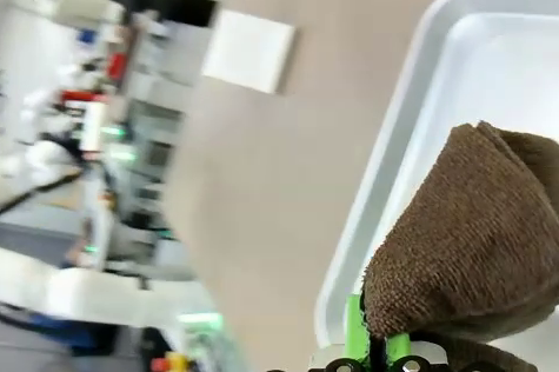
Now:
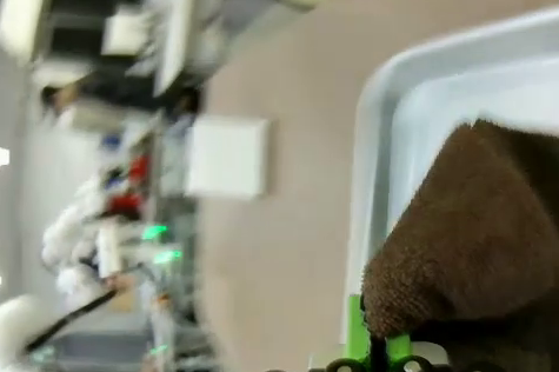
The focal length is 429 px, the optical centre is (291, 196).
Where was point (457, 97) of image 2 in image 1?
[509, 35]
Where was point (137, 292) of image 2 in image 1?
[82, 188]
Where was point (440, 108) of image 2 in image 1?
[491, 41]
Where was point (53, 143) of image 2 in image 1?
[31, 24]
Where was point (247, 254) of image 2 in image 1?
[239, 150]
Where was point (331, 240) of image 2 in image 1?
[347, 139]
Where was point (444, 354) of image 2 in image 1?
on the gripper
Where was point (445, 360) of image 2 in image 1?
on the gripper
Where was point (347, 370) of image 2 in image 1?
on the gripper
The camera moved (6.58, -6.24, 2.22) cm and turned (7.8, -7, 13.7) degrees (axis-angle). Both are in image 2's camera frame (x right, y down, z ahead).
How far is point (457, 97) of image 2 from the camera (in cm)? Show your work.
Same point in image 1: (509, 35)
Lens distortion: too large to triangulate
Depth by eye ~ 26.4 cm
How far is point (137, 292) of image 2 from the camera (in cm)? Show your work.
Same point in image 1: (82, 188)
Lens distortion: too large to triangulate
Depth by eye ~ 308.1 cm
